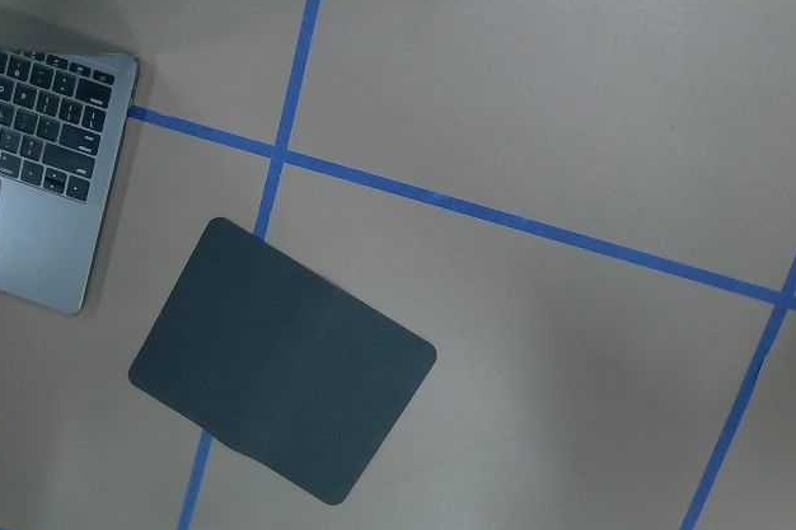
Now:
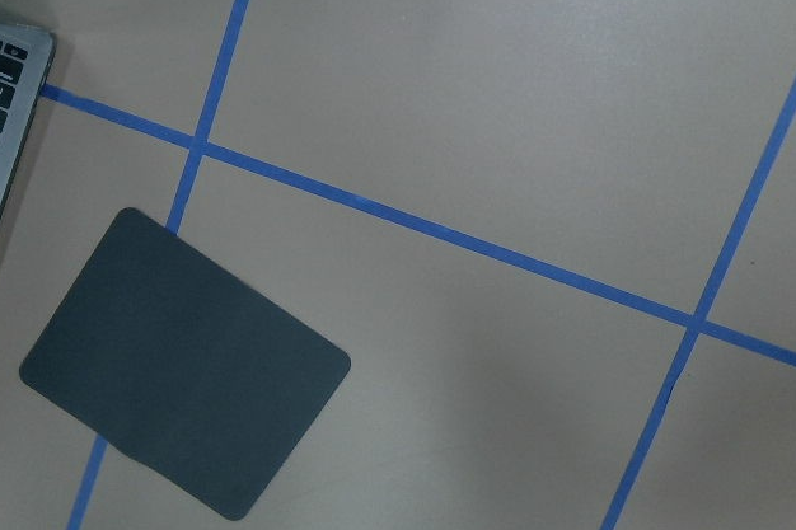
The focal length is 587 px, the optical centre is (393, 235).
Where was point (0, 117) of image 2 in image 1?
[94, 140]
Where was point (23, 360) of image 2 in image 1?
[131, 363]
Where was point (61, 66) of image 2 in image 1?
[146, 88]
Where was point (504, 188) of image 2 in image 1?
[580, 176]
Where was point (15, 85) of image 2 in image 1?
[106, 109]
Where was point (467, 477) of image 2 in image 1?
[555, 458]
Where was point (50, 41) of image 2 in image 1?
[134, 64]
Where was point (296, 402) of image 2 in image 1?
[386, 393]
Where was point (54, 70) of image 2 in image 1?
[139, 92]
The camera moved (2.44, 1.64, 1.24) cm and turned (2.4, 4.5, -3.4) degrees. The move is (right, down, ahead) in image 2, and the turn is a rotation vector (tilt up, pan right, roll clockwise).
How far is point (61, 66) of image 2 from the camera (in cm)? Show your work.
In image 1: (146, 88)
Lens distortion: small
Without the rotation = (146, 88) rotated by (-2.4, -4.5, 3.4) degrees = (102, 93)
Disparity in x = 102 - 61 = 41 px
Pixels from centre = 102 - 393 = -291 px
Depth = (focal length * move right - pixels from centre * move ahead) / disparity = (587 * 2.44 - (-291) * 1.24) / 41 = (1432.28 - (-360.84)) / 41 = 1793.12 / 41 = 43.7 cm
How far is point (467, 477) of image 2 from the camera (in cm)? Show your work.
In image 1: (555, 458)
Lens distortion: small
Without the rotation = (555, 458) rotated by (-2.4, -4.5, 3.4) degrees = (495, 490)
Disparity in x = 495 - 467 = 28 px
Pixels from centre = 495 - 393 = 102 px
Depth = (focal length * move right - pixels from centre * move ahead) / disparity = (587 * 2.44 - 102 * 1.24) / 28 = (1432.28 - 126.48) / 28 = 1305.8 / 28 = 46.6 cm
